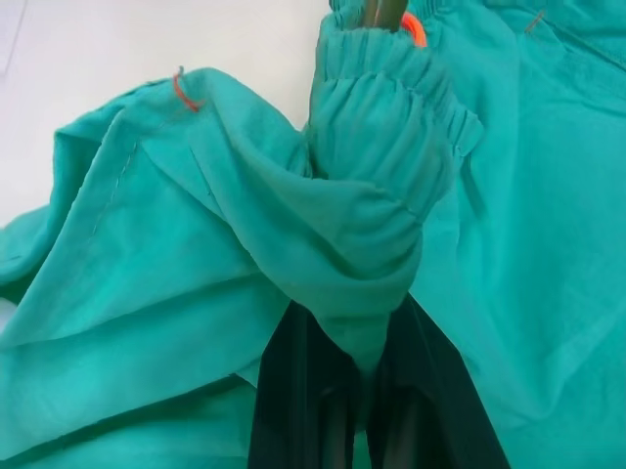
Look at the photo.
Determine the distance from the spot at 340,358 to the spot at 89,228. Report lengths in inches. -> 3 in
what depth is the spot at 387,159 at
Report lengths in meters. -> 0.06 m
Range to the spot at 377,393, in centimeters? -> 6 cm
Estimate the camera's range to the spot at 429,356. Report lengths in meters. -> 0.06 m
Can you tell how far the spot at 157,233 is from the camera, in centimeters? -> 10 cm
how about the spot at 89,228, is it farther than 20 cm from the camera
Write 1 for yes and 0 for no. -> 0
